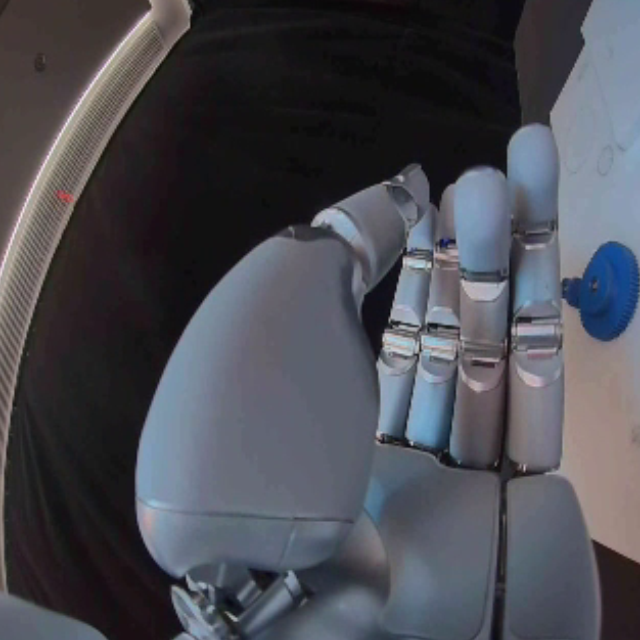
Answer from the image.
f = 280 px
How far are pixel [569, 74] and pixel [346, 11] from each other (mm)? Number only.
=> 1084
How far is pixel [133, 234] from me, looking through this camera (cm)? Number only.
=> 88.6
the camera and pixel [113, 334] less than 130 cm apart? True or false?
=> true
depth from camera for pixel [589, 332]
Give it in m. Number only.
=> 0.162
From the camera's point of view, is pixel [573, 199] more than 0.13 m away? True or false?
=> true
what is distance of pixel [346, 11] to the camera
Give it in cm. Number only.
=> 89.2
